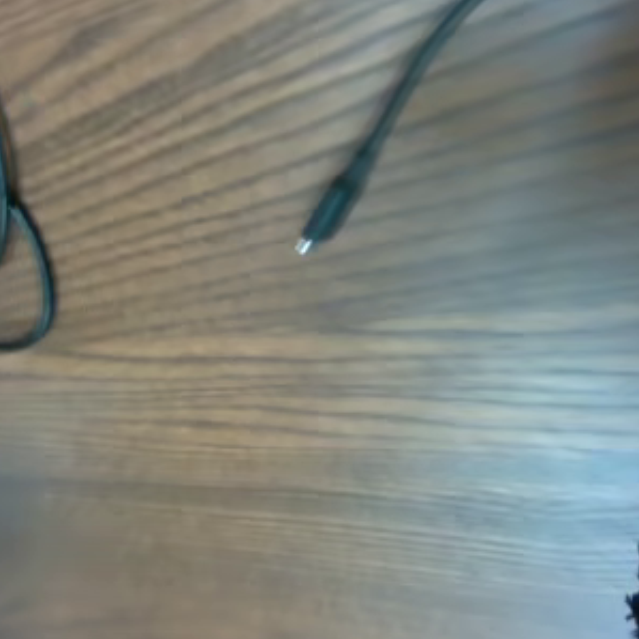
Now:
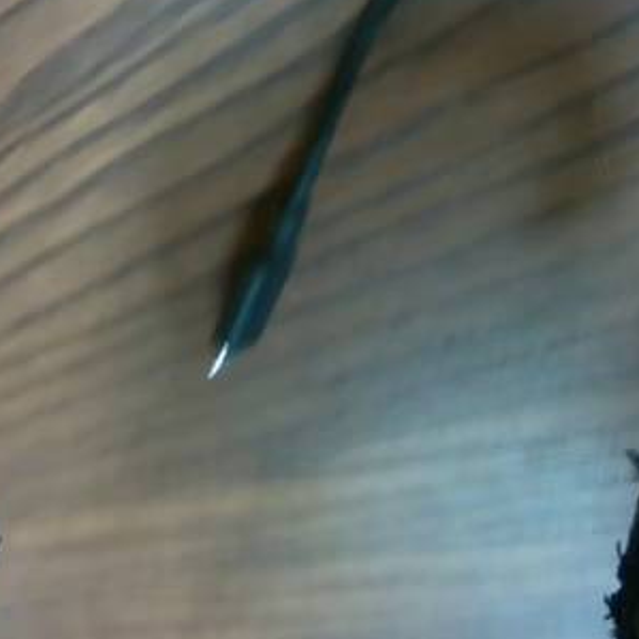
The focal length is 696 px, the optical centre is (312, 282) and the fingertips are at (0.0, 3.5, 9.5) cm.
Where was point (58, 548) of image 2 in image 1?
[179, 357]
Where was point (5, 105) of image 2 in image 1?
[196, 64]
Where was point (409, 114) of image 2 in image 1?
[448, 106]
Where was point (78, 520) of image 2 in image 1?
[195, 339]
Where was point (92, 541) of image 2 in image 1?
[202, 355]
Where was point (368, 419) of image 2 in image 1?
[396, 302]
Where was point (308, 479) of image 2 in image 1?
[352, 336]
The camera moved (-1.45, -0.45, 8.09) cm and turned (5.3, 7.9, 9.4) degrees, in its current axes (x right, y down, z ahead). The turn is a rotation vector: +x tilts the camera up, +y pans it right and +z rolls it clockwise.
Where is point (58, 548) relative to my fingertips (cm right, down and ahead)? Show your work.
Match in image 1: (179, 357)
Lens distortion: small
Corrected for the turn = (179, 357) rotated by (-5.3, -7.9, -9.4) degrees = (94, 457)
Disparity in y = 457 - 548 = -91 px
Pixels from centre = 457 - 282 = 175 px
Depth = (focal length · move down - pixels from centre · move ahead) / disparity = (696 · (-0.45) - 175 · 8.09) / (-91) = (-313.2 - 1415.75) / (-91) = -1728.95 / (-91) = 19.0 cm
Right of the camera = (x - centre x) · depth / focal length = (58 - 312) · 19.0 / 696 = -6.9 cm
Down from the camera = (y - centre y) · depth / focal length = (548 - 282) · 19.0 / 696 = 7.3 cm
Offset = (right, down, depth) - fingertips = (-6.9, 7.3, 19.0) - (0.0, 3.5, 9.5) = (-6.9, 3.8, 9.5) cm
Between the fingers? no
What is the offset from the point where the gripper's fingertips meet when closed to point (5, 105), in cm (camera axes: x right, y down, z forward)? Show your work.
Match in image 1: (196, 64)
Lens distortion: small
Corrected for the turn = (196, 64) rotated by (-5.3, -7.9, -9.4) degrees = (69, 156)
Disparity in x = 69 - 5 = 64 px
Pixels from centre = 69 - 312 = -243 px
Depth = (focal length · move right - pixels from centre · move ahead) / disparity = (696 · (-1.45) - (-243) · 8.09) / 64 = (-1009.2 - (-1965.87)) / 64 = 956.67 / 64 = 14.9 cm
Right of the camera = (x - centre x) · depth / focal length = (5 - 312) · 14.9 / 696 = -6.6 cm
Down from the camera = (y - centre y) · depth / focal length = (105 - 282) · 14.9 / 696 = -3.8 cm
Offset = (right, down, depth) - fingertips = (-6.6, -3.8, 14.9) - (0.0, 3.5, 9.5) = (-6.6, -7.3, 5.4) cm
Between the fingers? no
